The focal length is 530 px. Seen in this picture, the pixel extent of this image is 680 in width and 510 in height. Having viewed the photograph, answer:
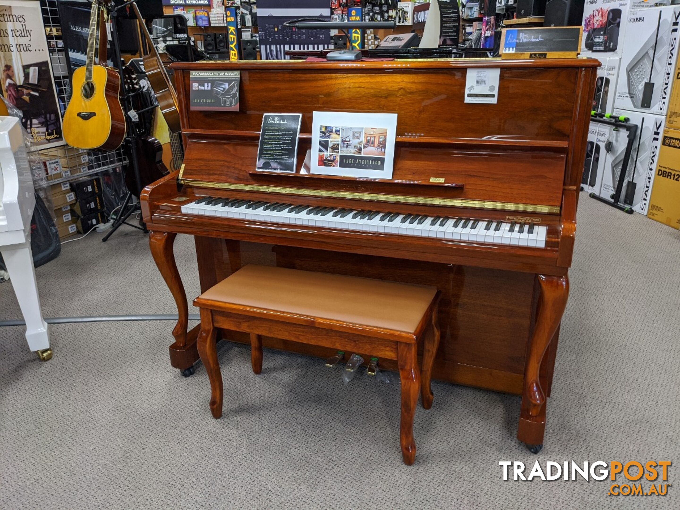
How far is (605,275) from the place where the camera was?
3.17 metres

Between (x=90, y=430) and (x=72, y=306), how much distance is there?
1179 mm

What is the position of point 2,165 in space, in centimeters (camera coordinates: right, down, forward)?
(-131, -35, 205)

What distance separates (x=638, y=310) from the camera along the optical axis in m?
2.74

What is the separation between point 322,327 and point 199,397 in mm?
762

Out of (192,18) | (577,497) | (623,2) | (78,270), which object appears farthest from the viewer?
(192,18)

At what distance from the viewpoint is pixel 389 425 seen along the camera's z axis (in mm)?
1898

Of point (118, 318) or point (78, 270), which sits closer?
point (118, 318)

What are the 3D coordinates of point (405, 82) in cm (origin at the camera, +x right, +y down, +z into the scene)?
(22, -59, 180)

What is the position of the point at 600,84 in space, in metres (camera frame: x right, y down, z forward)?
(2.39, -1.56, 4.85)

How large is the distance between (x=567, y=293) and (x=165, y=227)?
4.43 feet

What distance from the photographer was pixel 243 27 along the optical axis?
5.32 metres

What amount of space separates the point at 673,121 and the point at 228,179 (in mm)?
3640

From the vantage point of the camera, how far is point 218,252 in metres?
2.29

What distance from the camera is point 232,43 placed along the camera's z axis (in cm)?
374

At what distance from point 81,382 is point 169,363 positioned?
1.16 feet

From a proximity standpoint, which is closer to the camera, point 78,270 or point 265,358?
point 265,358

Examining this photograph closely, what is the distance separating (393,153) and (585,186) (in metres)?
3.98

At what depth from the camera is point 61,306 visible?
2.89 m

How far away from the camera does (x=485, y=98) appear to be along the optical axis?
172 cm

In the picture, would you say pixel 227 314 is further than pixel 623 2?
No

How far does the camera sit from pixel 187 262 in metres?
3.49

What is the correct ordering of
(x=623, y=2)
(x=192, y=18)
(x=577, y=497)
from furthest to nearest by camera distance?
(x=192, y=18) > (x=623, y=2) > (x=577, y=497)
